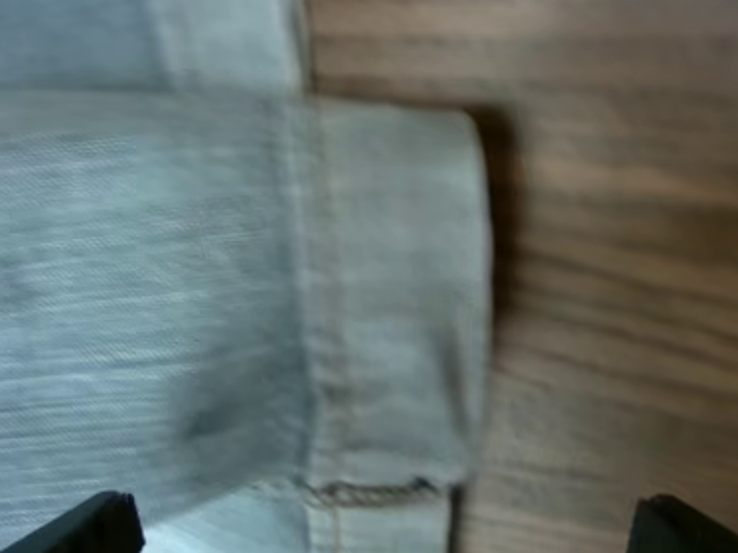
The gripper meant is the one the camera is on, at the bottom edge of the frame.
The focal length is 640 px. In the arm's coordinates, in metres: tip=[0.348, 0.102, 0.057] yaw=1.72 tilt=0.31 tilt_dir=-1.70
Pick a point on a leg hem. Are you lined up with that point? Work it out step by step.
Leg hem: pixel (389, 299)
Going straight down, the gripper lands at: (464, 353)
Error right in the picture: about -0.018 m
Error up in the picture: about 0.013 m
Picture right, in the arm's axes = (cos(yaw), sin(yaw)) = (cos(1.72), sin(1.72)) = (-0.149, 0.989)
Picture up, in the arm's axes = (-sin(yaw), cos(yaw)) = (-0.989, -0.149)
Move = error right * picture right + error up * picture up = -0.018 * (-0.149, 0.989) + 0.013 * (-0.989, -0.149) = (-0.010, -0.020) m
Target = tip + move = (0.348, 0.102) + (-0.010, -0.020) = (0.338, 0.082) m
Length of the move = sqrt((-0.010)^2 + (-0.020)^2) = 0.022 m
Lined up (within 0.02 m)? 0.022 >= 0.02, so no
